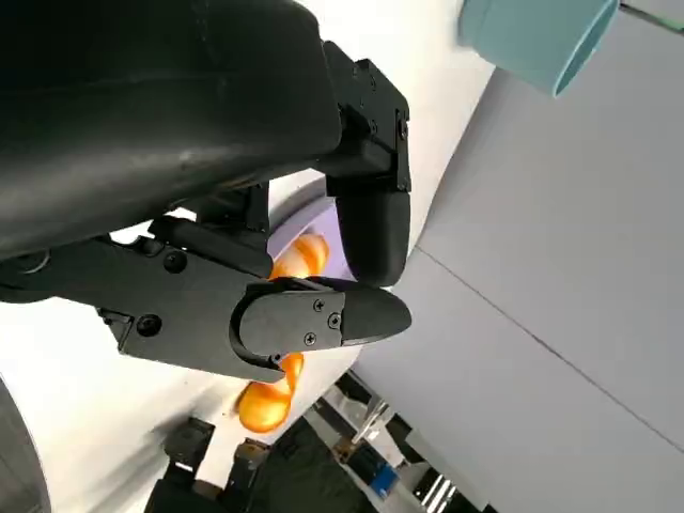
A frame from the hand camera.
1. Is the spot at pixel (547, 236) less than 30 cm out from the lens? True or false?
False
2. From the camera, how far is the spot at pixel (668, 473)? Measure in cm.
About 55.0 cm
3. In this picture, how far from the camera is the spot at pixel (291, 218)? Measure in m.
About 0.297 m
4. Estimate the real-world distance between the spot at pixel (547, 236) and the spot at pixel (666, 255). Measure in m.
About 0.120 m
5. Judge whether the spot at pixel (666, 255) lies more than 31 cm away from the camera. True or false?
True
